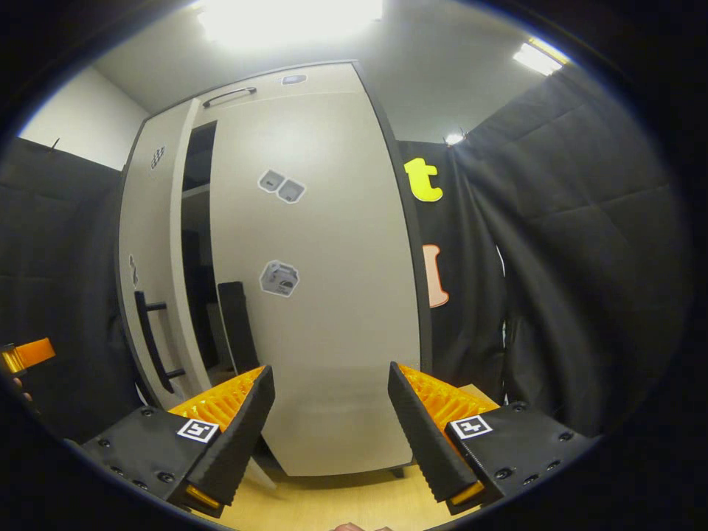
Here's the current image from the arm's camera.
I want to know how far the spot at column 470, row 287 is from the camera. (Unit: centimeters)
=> Looks like 106.4cm.
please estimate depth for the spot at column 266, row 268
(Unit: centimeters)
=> Roughly 26.2cm from the viewpoint.
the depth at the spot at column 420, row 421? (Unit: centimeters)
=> I'd say 8.0cm.
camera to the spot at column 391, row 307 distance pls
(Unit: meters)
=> Roughly 0.282m from the viewpoint.
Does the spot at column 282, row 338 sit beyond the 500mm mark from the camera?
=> no
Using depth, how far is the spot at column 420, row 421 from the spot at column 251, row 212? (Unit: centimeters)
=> About 28.4cm apart.
